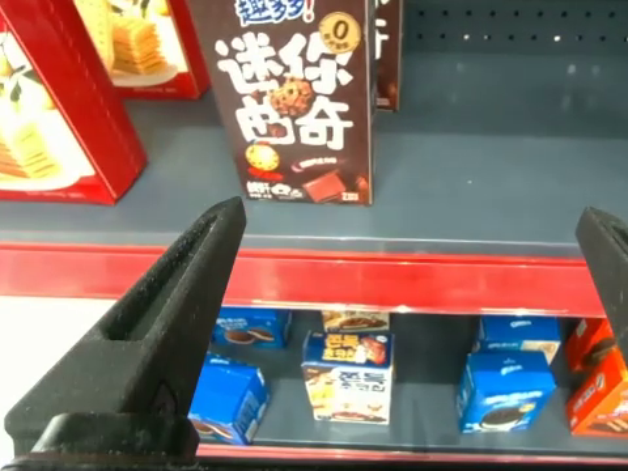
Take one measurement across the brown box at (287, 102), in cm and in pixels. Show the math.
Actual size ≈ 9.4 cm
Edge pixels: (217, 102), (372, 102)
Size in pixels = 372 − 217 = 155 px
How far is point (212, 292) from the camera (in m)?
0.104
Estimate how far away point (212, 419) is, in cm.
54.4
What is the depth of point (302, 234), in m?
0.286
